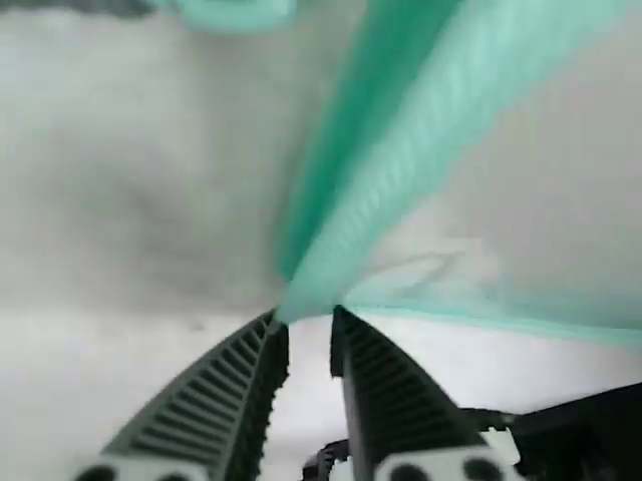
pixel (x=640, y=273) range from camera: 15 cm.
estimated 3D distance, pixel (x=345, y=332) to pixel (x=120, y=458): 6 cm.
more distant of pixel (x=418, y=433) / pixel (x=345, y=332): Pixel (x=345, y=332).
